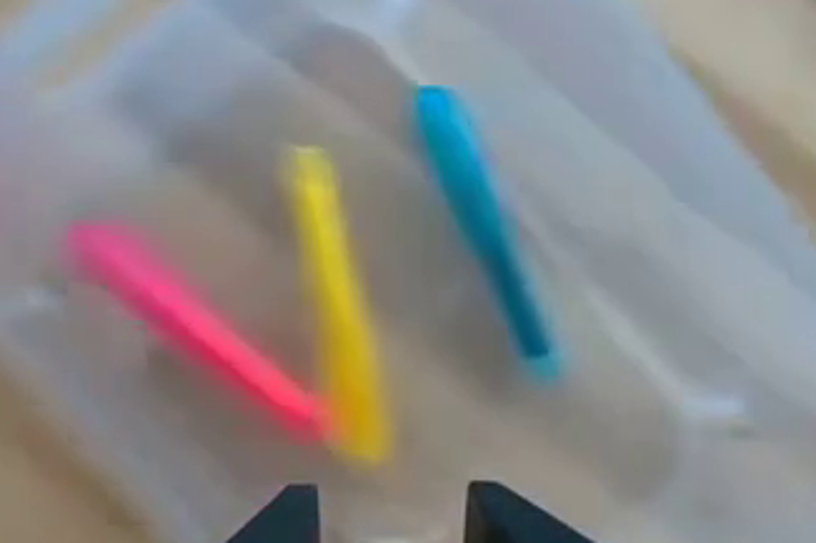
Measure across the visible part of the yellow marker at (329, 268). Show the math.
Actual size ~ 8.8 cm
Edge pixels: (307, 148), (366, 460)
Size in the image = sqrt((366 - 307)**2 + (460 - 148)**2) = 318 px
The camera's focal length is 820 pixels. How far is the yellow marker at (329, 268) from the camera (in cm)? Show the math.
Depth = focal length * actual size / size in the image = 820 * 8.8 / 318 = 22.7 cm
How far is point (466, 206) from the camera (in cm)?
22.3
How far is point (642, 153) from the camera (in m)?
0.236
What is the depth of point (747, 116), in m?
0.239
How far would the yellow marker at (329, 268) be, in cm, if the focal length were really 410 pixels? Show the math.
Depth = focal length * actual size / size in the image = 410 * 8.8 / 318 = 11.3 cm
